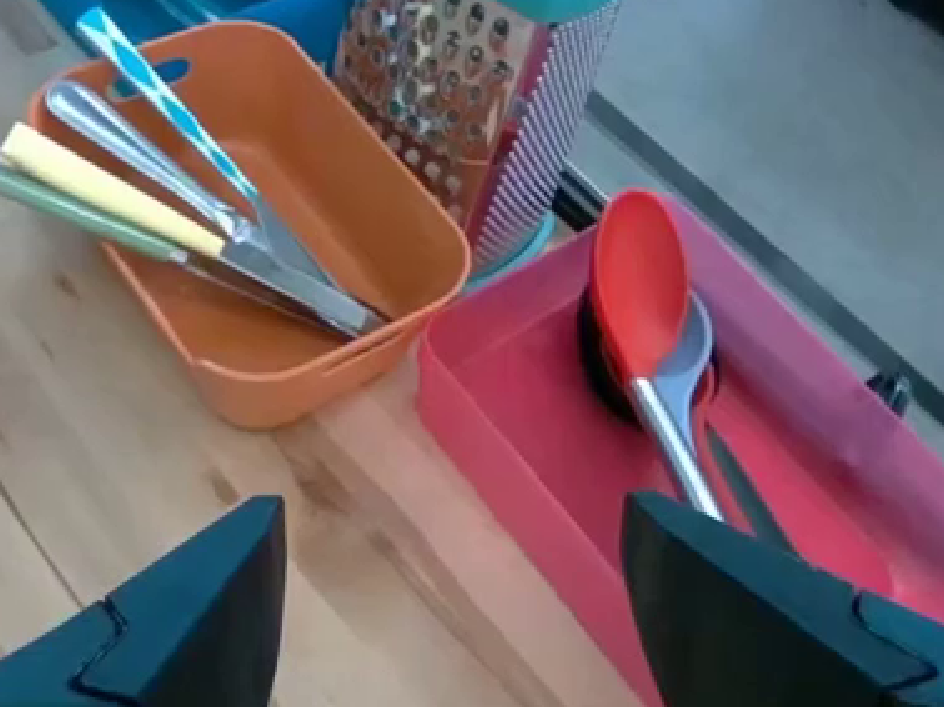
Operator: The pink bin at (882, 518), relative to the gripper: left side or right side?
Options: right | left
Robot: right
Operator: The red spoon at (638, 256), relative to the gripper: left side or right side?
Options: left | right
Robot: right
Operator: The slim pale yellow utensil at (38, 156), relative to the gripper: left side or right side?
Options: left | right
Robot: left
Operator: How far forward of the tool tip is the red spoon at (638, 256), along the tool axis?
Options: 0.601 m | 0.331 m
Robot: 0.331 m
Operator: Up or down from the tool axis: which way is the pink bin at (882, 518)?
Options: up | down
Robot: down
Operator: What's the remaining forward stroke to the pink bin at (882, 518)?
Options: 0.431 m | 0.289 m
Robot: 0.289 m
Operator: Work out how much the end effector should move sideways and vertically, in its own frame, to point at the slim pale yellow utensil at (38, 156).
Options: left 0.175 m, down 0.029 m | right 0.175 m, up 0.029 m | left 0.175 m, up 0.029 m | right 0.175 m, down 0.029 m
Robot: left 0.175 m, up 0.029 m
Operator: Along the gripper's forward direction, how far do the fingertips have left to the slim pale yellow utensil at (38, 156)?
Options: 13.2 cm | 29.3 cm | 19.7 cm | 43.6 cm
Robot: 29.3 cm
